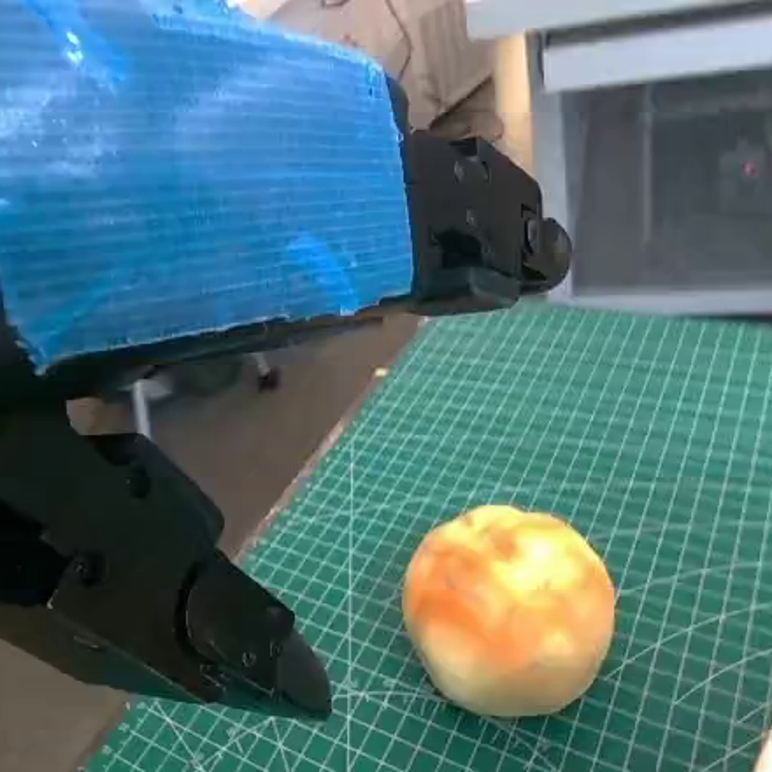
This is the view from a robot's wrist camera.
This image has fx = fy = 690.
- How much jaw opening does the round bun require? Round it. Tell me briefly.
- Something like 0.07 m.
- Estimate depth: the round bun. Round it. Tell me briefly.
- Approximately 0.23 m.
